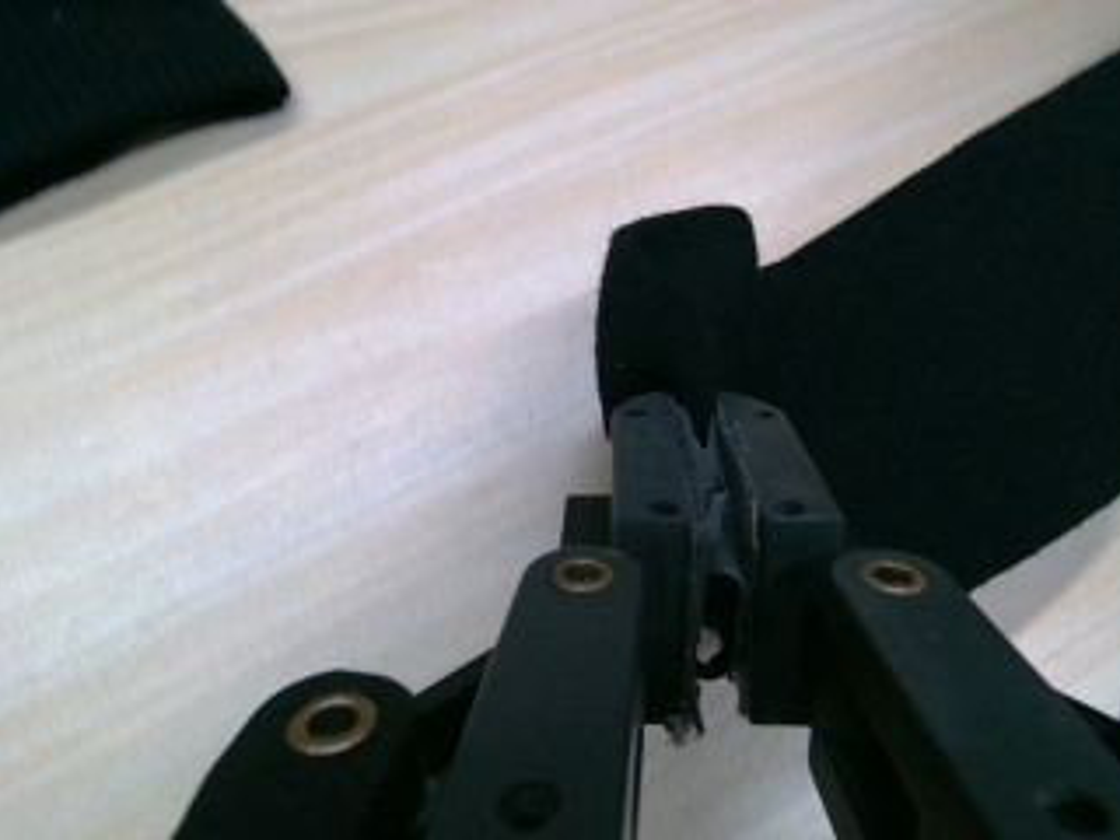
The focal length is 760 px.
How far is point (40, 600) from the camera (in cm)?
12.1
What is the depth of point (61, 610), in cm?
12.1
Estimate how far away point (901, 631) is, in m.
0.064
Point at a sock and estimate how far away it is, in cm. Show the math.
Pixel: (1083, 302)
Opposite edges: (963, 148), (1101, 504)
Size in pixels = √((1101 - 963)² + (504 - 148)²) = 382 px
Real size ≈ 8.9 cm
Distance from the camera = focal length · real size / size in pixels = 760 · 8.9 / 382 = 17.7 cm
